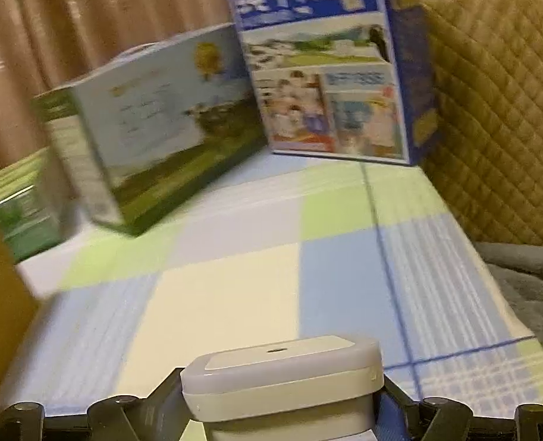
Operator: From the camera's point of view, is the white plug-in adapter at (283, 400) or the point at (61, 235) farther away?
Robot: The point at (61, 235)
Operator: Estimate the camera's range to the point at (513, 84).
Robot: 55.8 cm
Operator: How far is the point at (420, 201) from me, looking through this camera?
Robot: 44.1 cm
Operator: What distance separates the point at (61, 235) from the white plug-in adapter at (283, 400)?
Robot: 57.7 cm
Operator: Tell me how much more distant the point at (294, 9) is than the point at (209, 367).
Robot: 37.9 cm
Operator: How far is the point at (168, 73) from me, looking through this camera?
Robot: 53.3 cm
